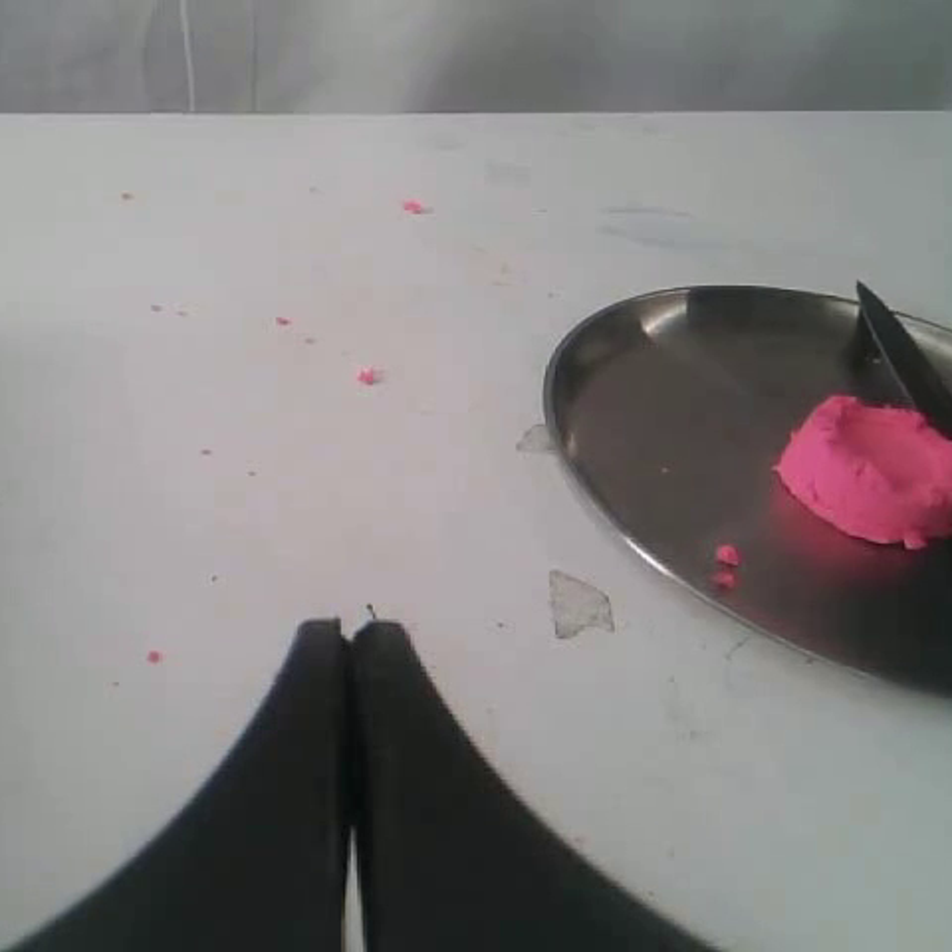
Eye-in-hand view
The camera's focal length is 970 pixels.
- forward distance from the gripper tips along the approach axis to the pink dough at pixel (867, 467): 24.7 cm
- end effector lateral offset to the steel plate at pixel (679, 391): 15.3 cm right
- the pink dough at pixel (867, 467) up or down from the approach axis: Down
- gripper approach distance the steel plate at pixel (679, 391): 32.4 cm
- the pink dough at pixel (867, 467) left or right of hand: Right
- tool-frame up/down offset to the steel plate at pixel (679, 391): 6.8 cm down
